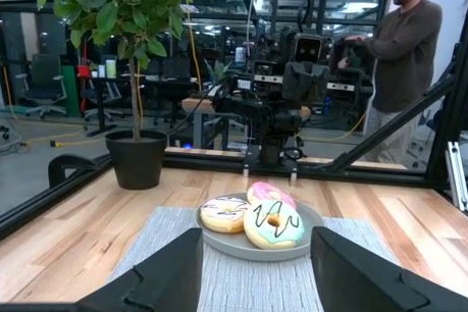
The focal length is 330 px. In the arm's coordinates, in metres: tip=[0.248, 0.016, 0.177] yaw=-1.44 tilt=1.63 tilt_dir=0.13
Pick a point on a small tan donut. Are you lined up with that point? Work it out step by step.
Small tan donut: pixel (223, 209)
Where the gripper would land if it went straight down: below the picture
Error right in the picture ~ -0.012 m
Error up in the picture ~ 0.368 m
Picture right, in the arm's axes = (cos(yaw), sin(yaw)) = (cos(-1.44), sin(-1.44)) = (0.130, -0.991)
Picture up, in the arm's axes = (-sin(yaw), cos(yaw)) = (0.991, 0.130)
Move = error right * picture right + error up * picture up = -0.012 * (0.130, -0.991) + 0.368 * (0.991, 0.130) = (0.363, 0.060) m
New position = tip + move = (0.248, 0.016) + (0.363, 0.060) = (0.611, 0.076) m
Length of the move = sqrt(0.363**2 + 0.060**2) = 0.368 m
Lined up (within 0.02 m)? 0.368 >= 0.02, so no
